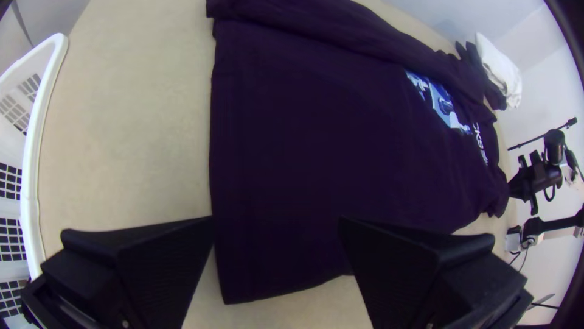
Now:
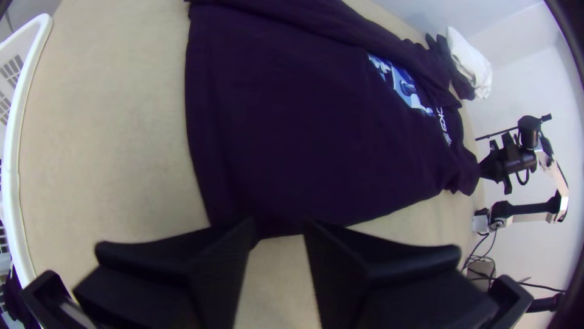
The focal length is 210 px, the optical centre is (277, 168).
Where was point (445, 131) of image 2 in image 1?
[482, 149]
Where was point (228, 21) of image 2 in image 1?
[257, 39]
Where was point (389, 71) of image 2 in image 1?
[427, 88]
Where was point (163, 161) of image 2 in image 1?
[191, 201]
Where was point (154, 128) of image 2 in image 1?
[179, 163]
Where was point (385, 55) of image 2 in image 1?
[423, 71]
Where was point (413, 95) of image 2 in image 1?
[452, 113]
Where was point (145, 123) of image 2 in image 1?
[170, 158]
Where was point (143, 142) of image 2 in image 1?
[168, 179]
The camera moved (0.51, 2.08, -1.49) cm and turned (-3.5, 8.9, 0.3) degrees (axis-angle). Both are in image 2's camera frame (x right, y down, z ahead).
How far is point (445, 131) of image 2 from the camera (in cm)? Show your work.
Match in image 1: (482, 149)
Lens distortion: too large to triangulate
Depth ≈ 36.3 cm
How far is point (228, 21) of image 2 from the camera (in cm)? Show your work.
Match in image 1: (257, 39)
Lens distortion: too large to triangulate
Depth ≈ 18.2 cm
